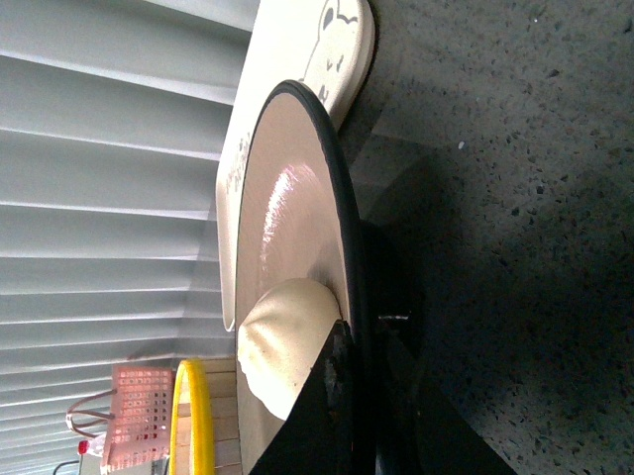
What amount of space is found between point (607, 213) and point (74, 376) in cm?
149.6

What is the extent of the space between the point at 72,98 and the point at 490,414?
613 mm

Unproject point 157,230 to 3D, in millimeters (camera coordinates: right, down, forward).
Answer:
(-322, -25, 791)

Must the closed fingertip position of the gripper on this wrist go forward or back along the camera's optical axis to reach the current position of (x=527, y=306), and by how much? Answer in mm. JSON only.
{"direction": "forward", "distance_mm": 20}

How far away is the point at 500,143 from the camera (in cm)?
13.4

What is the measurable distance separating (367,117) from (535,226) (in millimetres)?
127

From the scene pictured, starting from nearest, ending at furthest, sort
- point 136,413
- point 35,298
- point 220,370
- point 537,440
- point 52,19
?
point 537,440 → point 220,370 → point 52,19 → point 35,298 → point 136,413

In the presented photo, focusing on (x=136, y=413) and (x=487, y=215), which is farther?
(x=136, y=413)

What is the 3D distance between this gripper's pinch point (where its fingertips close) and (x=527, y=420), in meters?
0.066

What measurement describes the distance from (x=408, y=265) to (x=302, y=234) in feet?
0.182

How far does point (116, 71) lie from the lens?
48.9cm

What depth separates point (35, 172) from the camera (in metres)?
0.616

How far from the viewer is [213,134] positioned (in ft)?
2.049

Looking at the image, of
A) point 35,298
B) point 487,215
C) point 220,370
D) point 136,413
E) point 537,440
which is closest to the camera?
point 537,440

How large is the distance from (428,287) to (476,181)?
47mm

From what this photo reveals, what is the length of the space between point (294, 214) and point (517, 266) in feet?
0.369

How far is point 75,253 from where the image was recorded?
761 mm

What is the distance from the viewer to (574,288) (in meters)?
0.108

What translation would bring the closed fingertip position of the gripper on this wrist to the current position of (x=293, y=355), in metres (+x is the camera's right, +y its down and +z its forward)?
(-0.016, 0.018, 0.041)

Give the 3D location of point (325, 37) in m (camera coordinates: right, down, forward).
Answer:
(0.006, -0.144, 0.275)

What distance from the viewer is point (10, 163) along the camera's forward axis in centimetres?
59.8

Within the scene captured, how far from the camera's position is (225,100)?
56.7cm

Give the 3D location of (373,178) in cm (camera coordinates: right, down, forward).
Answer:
(3.0, -3.4, 21.0)

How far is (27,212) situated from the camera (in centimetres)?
67.4

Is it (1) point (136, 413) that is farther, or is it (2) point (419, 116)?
(1) point (136, 413)

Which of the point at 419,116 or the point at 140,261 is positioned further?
the point at 140,261

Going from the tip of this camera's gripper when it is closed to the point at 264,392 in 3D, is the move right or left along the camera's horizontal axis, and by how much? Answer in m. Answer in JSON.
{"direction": "left", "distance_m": 0.028}
